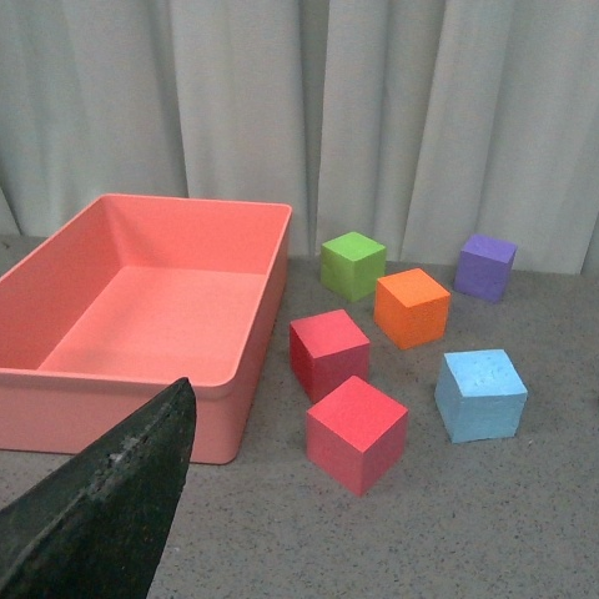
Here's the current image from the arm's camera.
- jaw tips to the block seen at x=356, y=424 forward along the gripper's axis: 21.2 centimetres
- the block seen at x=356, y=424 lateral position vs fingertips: left: 0.8 centimetres
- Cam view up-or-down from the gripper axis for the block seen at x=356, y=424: down
